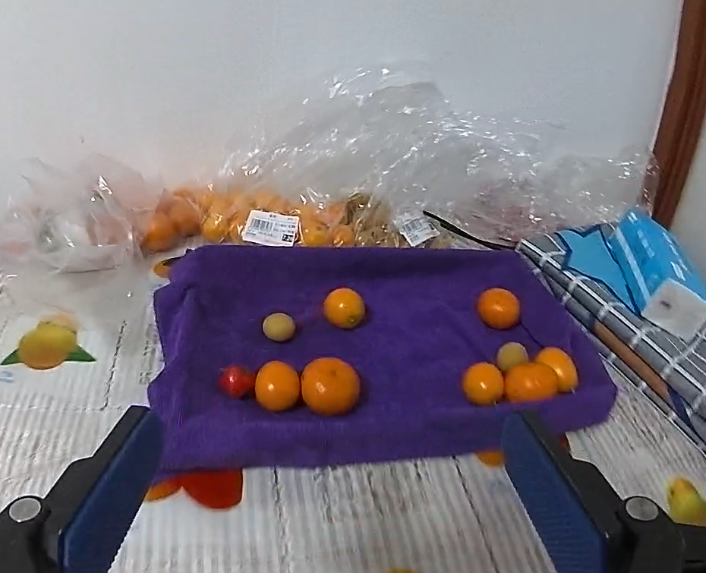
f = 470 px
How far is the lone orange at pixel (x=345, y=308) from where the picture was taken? Roughly 0.397 metres
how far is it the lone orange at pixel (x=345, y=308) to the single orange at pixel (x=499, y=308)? Roughly 0.143 metres
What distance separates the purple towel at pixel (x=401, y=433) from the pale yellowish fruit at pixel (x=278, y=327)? Roughly 0.138 metres
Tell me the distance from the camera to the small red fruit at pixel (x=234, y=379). Roughly 0.312 metres
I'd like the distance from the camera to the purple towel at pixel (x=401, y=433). Roughly 0.290 metres
